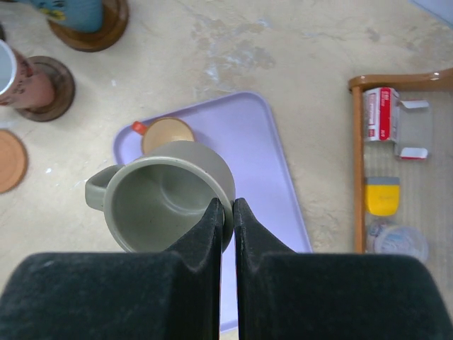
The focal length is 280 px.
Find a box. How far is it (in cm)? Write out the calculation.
Location: (381, 100)
Edges: (381, 88), (381, 140)
Apparent size = 140 − 88 = 52 px
Actual size ≈ 6.8 cm
Distance from the camera = focal length × actual size / apparent size = 280 × 6.8 / 52 = 36.6 cm
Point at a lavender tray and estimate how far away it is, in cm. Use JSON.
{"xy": [235, 124], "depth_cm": 38.7}
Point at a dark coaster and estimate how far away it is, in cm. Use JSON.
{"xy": [60, 76], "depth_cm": 37.8}
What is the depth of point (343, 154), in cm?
39.4
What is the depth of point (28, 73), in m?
0.309
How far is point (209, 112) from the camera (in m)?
0.386
